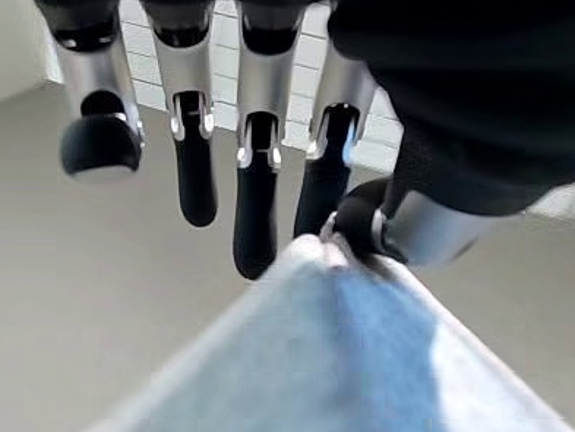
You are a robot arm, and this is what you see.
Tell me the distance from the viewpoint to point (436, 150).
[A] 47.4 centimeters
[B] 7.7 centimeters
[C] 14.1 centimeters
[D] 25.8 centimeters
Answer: [B] 7.7 centimeters
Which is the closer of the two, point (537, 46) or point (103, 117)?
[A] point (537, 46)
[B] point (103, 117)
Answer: [A] point (537, 46)
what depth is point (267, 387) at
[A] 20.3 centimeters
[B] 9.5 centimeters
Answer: [B] 9.5 centimeters
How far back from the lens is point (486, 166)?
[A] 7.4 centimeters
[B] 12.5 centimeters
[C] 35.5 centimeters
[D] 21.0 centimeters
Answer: [A] 7.4 centimeters
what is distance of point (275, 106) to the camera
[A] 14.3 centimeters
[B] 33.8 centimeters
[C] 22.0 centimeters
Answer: [A] 14.3 centimeters
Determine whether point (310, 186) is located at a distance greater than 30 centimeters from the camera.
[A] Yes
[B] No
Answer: [B] No
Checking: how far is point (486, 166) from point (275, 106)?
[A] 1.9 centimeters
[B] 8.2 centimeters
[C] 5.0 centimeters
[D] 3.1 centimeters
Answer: [B] 8.2 centimeters
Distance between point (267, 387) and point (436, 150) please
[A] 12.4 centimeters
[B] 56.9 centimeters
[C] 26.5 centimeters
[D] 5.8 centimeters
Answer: [D] 5.8 centimeters
